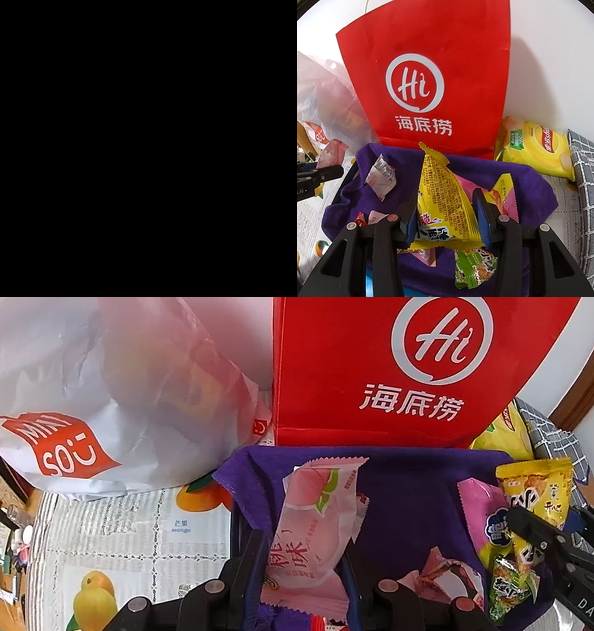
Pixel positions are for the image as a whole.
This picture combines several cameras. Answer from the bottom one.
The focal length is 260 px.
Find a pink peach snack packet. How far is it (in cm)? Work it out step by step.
Location: (312, 528)
Opposite edges: (278, 524), (350, 538)
Apparent span = sqrt((350 - 278)^2 + (538 - 524)^2) = 73 px
True span ≈ 2.8 cm
Distance = focal length * true span / apparent span = 260 * 2.8 / 73 = 10.0 cm
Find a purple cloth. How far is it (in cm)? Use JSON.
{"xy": [406, 490], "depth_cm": 24.6}
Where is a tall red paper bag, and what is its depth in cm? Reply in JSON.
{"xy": [410, 347], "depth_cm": 14.8}
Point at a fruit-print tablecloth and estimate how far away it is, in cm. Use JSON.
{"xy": [127, 550], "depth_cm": 18.6}
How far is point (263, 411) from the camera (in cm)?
26.9
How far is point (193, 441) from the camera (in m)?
0.18
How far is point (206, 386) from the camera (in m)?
0.17
